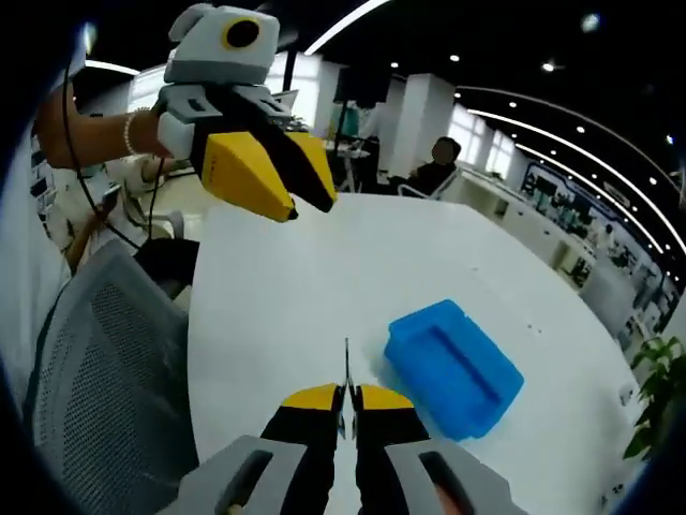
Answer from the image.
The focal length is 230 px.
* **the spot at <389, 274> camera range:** 42.1 centimeters
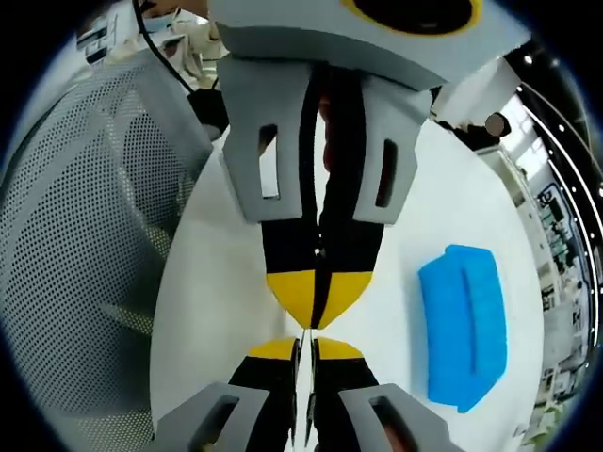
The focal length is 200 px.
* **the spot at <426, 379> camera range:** 13.9 centimeters
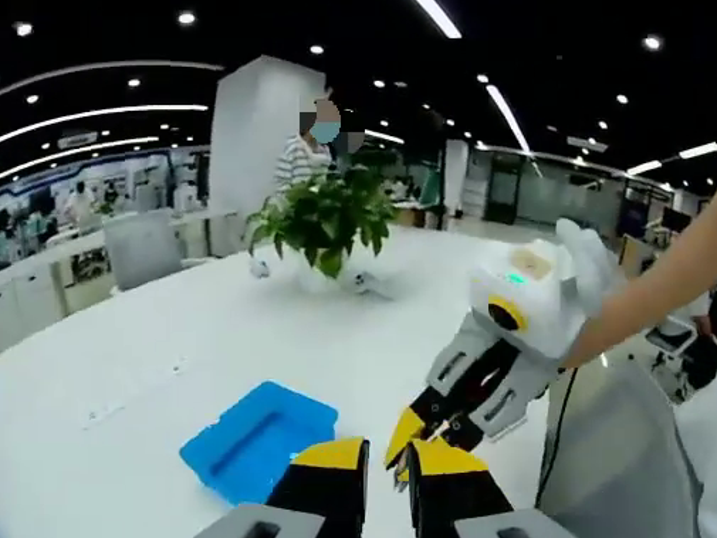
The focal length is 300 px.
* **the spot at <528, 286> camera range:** 13.6 centimeters
